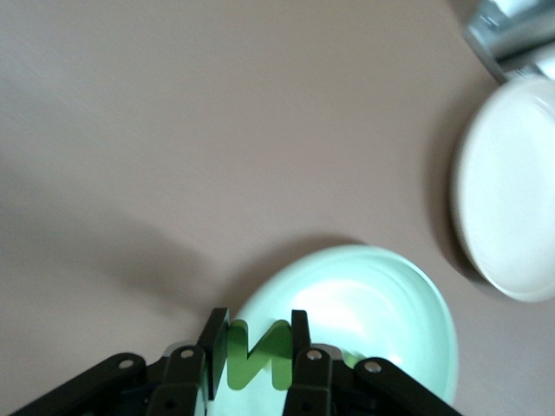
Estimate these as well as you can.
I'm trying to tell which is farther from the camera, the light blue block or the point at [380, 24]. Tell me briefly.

I don't see a light blue block.

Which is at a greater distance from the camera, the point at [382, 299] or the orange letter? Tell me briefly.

I don't see an orange letter.

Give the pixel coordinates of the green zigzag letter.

[257, 354]

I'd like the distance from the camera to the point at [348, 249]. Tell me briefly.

Close to 249 mm.

